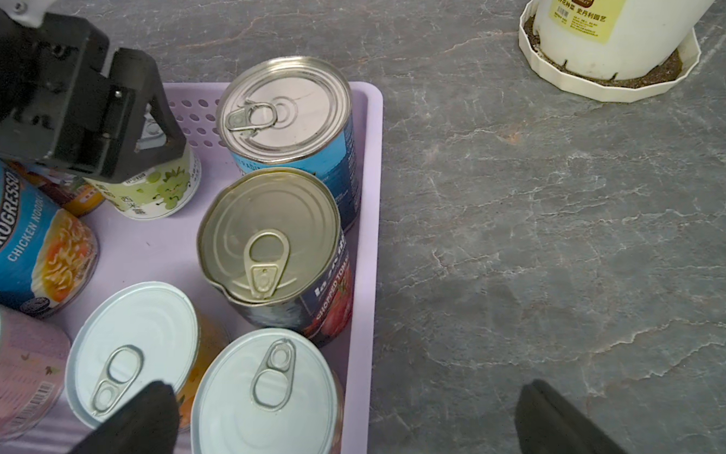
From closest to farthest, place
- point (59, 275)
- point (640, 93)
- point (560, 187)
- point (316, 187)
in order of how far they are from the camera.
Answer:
point (316, 187)
point (59, 275)
point (560, 187)
point (640, 93)

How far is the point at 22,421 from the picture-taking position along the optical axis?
0.235 metres

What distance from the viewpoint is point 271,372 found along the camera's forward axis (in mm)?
198

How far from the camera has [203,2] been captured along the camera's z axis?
47.6 cm

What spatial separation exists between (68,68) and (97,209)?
8.12 inches

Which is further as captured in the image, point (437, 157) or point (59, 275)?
point (437, 157)

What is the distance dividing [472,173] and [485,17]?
0.726 ft

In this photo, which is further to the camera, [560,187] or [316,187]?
[560,187]

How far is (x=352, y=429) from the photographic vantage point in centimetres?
17.3

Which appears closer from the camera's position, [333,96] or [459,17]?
[333,96]

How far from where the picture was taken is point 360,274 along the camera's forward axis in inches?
7.85

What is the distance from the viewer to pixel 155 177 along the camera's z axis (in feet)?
0.777

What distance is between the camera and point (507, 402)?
0.811 ft

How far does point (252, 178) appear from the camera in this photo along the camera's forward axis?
7.95 inches

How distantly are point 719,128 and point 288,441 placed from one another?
0.429m

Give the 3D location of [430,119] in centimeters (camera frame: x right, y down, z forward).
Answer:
(6.6, -10.0, 36.0)

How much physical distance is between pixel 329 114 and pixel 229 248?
3.72 inches

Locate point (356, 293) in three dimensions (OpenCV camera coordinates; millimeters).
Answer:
(-4, 32, 195)

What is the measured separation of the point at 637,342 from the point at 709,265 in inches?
3.42

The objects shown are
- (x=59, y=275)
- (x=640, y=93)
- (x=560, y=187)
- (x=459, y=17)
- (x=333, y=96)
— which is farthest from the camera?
(x=459, y=17)

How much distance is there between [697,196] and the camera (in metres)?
0.311

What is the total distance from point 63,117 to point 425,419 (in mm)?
252

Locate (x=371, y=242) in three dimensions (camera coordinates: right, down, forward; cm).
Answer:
(0.5, 0.7, 20.8)
